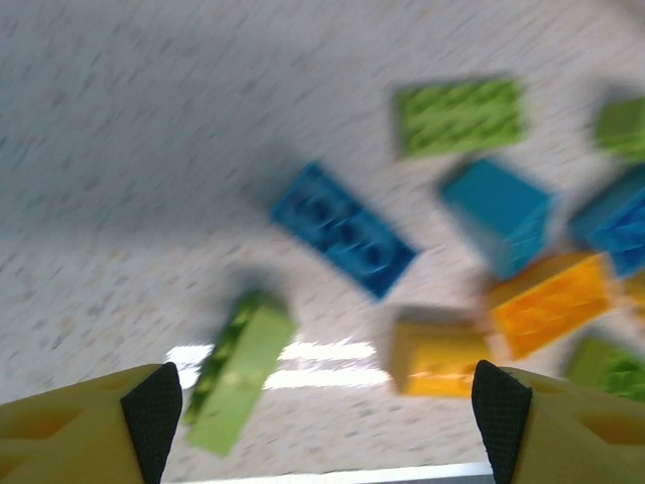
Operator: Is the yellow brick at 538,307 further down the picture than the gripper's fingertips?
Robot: No.
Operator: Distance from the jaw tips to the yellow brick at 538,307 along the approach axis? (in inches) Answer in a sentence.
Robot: For the fingertips to be even with the yellow brick at 538,307, the arm must advance 3.7 inches.
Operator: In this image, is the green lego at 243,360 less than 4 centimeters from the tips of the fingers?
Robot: No.
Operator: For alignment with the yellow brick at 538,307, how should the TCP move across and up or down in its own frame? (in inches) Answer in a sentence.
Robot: Aligning the claw with the yellow brick at 538,307 in gripper coordinates takes 4.1 inches to the right and 1.8 inches down.
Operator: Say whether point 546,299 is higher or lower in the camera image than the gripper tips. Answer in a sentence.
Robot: In the camera image, point 546,299 appears higher than the gripper tips.
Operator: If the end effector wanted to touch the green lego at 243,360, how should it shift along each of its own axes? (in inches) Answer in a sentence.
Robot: The hand-frame displacement from the fingertips to the green lego at 243,360 is 1.3 inches to the left, 1.6 inches down and 2.0 inches forward.
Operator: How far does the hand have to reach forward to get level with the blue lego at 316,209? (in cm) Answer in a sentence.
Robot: The forward offset of the blue lego at 316,209 from the gripper's fingertips along the approach axis is 8.9 centimeters.
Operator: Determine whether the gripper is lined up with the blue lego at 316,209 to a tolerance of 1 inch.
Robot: Yes.
